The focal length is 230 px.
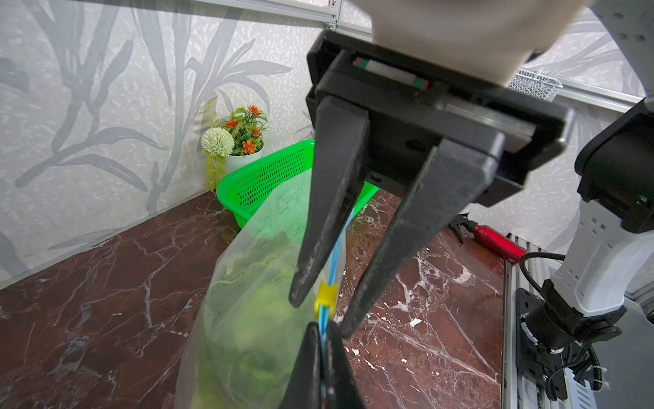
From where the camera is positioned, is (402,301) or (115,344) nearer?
(115,344)

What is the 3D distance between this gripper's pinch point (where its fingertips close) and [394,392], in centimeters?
34.4

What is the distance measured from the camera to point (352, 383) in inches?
2.55

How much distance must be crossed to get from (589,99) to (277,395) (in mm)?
728

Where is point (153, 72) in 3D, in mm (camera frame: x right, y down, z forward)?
(-318, -225, 422)

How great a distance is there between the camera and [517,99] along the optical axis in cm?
8.0

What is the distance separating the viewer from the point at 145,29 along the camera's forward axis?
0.388 meters

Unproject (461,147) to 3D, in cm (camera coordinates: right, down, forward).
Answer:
(4.6, -1.8, 7.8)

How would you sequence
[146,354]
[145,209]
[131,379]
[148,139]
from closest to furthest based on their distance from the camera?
[131,379] < [146,354] < [148,139] < [145,209]

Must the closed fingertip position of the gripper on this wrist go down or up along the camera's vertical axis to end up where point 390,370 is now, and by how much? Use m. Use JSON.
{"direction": "down", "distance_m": 0.199}

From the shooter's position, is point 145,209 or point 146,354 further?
point 145,209

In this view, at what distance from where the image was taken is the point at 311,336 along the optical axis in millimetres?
83

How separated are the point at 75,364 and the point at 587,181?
0.672 metres

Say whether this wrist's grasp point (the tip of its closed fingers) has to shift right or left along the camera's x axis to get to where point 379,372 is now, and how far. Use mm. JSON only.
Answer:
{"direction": "right", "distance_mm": 84}

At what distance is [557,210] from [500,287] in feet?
0.904

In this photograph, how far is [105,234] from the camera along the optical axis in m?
0.461

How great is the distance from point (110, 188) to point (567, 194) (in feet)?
3.414

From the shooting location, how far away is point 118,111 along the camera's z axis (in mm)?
406

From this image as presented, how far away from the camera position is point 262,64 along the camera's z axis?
1.997 ft

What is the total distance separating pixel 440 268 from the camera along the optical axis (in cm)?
54.0

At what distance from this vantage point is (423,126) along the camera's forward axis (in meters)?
0.082

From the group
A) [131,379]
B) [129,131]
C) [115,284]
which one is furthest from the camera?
[129,131]

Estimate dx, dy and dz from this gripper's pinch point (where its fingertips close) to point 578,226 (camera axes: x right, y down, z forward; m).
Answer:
(0.331, -0.022, 0.204)

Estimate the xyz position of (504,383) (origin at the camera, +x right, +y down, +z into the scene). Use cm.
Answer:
(29.7, 28.1, 38.0)

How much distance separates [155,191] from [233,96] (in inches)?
11.00

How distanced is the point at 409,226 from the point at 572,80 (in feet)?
2.226

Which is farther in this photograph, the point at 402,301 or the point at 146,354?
the point at 402,301
